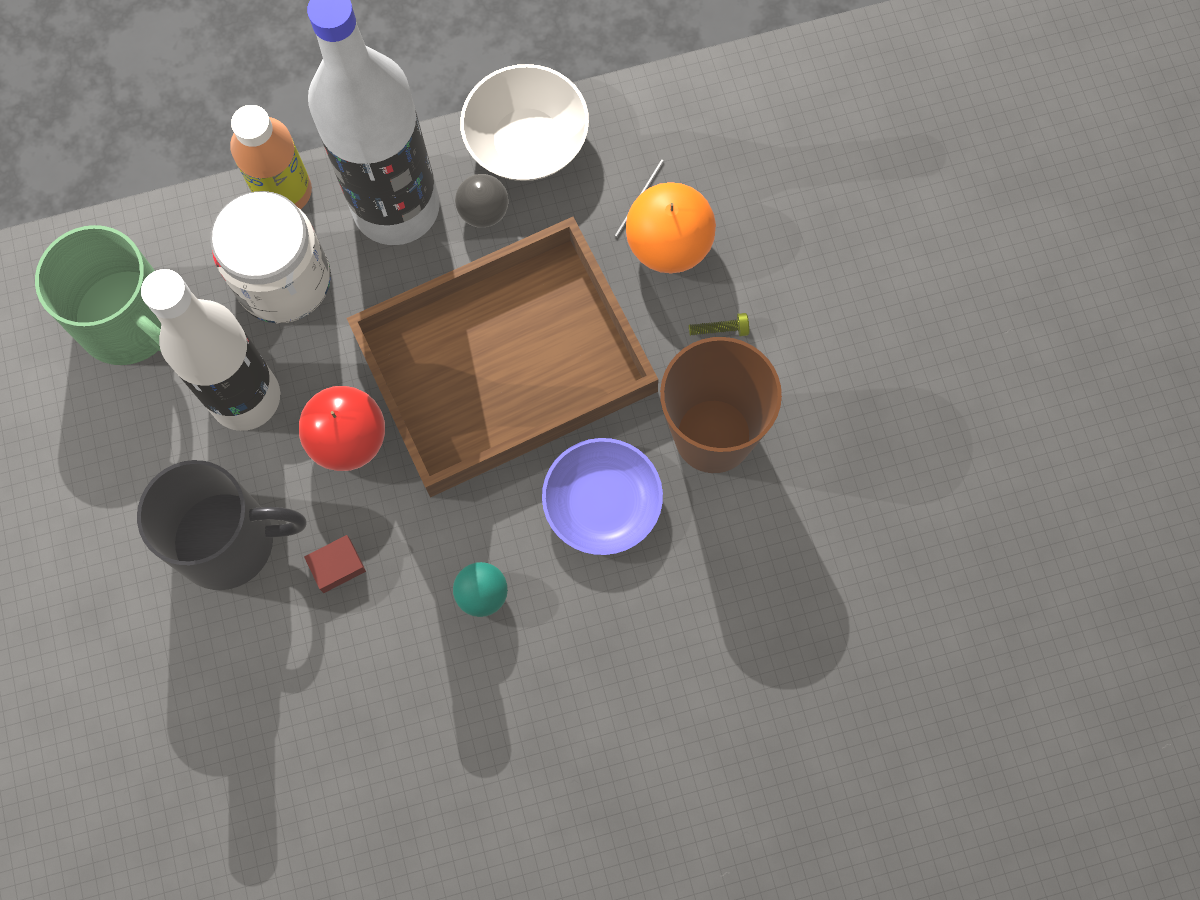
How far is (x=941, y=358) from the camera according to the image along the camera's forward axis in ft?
4.159

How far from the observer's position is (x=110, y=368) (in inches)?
50.38

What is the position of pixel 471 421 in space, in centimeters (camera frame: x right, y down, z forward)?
(-10.6, -2.3, 125.7)

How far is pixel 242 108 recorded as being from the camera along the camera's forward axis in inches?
47.71

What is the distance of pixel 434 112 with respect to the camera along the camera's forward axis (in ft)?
7.699

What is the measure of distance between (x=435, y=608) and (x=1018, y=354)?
523 mm

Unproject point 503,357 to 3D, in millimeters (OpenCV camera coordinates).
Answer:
(-80, -77, 1272)

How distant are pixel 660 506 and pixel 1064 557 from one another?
1.065 feet

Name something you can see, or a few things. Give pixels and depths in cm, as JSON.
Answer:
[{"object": "tray", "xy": [503, 356], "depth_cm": 127.3}, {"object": "jar", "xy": [270, 257], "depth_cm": 120.2}]

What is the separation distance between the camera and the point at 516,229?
1308mm

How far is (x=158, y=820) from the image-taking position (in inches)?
46.20

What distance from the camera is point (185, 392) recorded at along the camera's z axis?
4.174 ft

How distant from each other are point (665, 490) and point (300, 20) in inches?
57.22

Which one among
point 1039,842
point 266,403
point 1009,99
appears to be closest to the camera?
point 1039,842

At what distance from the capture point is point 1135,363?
49.73 inches

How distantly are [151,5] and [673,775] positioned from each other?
1.736 meters

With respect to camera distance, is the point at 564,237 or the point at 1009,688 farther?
the point at 564,237

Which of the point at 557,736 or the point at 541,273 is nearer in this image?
the point at 557,736
